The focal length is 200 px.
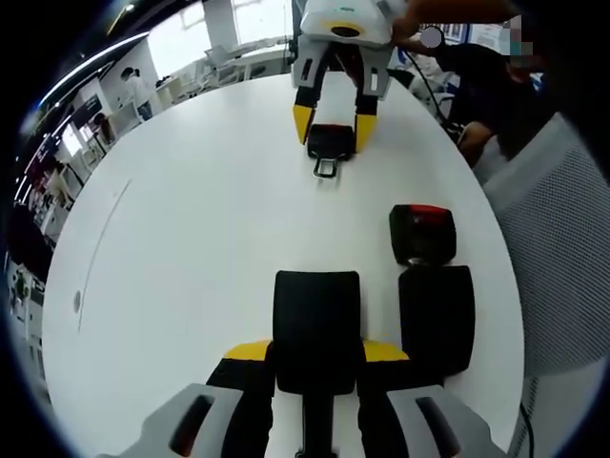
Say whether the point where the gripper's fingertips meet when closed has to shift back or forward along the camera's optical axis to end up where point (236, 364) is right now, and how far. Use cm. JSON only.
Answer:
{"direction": "back", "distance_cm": 4.0}

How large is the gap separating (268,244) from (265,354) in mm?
101

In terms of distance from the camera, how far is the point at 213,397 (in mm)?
48

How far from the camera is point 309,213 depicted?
185 millimetres

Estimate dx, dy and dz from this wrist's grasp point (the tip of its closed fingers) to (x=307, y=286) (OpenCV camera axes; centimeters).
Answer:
(-0.6, -3.3, -0.5)

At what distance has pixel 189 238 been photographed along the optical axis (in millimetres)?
181

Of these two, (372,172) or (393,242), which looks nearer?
(393,242)

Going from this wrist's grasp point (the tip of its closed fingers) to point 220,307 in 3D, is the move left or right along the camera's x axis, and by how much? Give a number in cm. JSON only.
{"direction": "left", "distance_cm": 7.9}

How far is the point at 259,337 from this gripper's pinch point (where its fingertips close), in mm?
50

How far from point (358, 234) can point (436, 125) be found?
0.936ft

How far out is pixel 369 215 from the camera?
0.591 feet

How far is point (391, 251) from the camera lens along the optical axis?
16.2cm

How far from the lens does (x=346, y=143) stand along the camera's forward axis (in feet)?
0.663

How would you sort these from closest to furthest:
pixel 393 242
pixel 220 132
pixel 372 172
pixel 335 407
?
pixel 335 407, pixel 393 242, pixel 372 172, pixel 220 132

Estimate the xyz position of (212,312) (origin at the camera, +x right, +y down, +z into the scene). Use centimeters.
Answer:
(-8.4, 5.9, 14.6)

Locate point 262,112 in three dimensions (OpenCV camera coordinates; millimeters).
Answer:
(-89, -230, 297)

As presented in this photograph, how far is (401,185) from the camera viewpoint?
19.6 centimetres

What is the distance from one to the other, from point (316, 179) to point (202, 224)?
0.130 metres

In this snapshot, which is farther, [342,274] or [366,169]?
[366,169]

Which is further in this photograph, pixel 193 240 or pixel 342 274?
pixel 193 240

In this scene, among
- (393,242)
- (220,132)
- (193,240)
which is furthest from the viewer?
(220,132)

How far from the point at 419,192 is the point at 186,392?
24.3 cm

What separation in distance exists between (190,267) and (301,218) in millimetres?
117

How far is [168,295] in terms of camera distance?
0.153 meters

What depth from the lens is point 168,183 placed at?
0.749ft

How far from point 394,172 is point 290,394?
9.32 inches

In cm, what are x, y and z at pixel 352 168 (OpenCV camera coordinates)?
(4.4, -8.1, 21.0)
